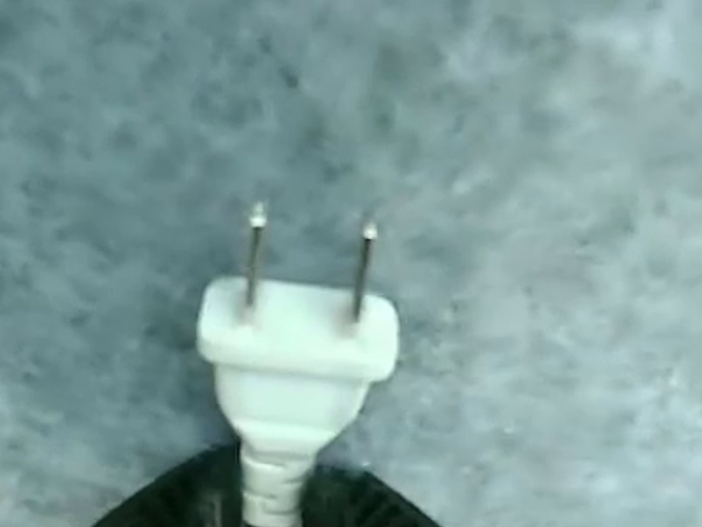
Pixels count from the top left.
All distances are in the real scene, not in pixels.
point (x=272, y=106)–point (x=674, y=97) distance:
2.0 inches
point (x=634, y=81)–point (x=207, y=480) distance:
3.1 inches
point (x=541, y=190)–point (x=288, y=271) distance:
1.5 inches
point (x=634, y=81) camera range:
4.1 inches
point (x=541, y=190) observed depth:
4.3 inches
